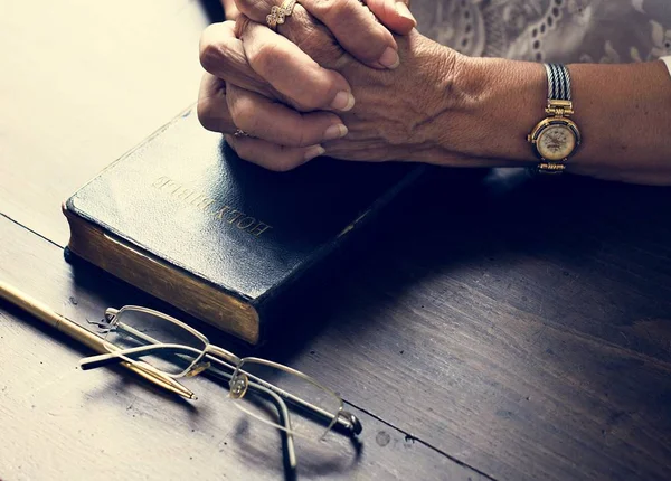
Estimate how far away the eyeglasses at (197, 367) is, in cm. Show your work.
Edges: (94, 356), (360, 433)
True span ≈ 13.0 cm
Span in the image = √((360 − 94)² + (433 − 356)²) = 277 px
Focal length ≈ 1730 px
Distance = focal length × true span / span in the image = 1730 × 13.0 / 277 = 81.2 cm
